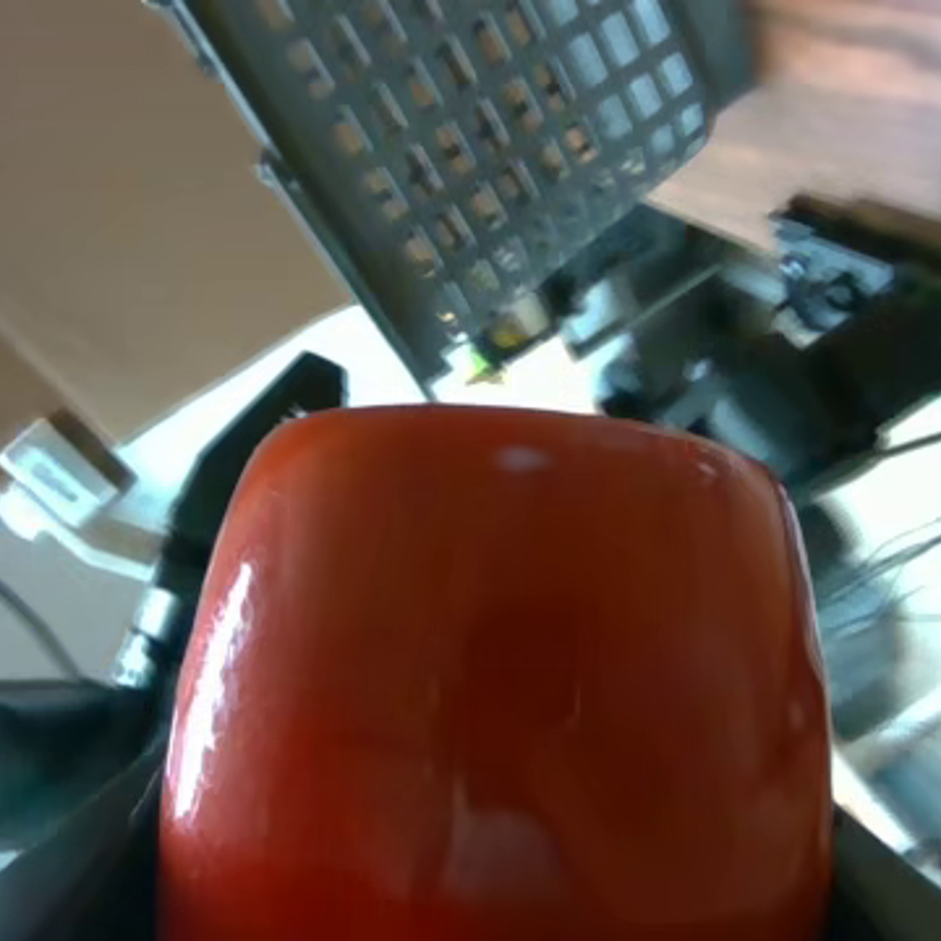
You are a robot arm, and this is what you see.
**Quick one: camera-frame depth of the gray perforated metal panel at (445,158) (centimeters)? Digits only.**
46.2

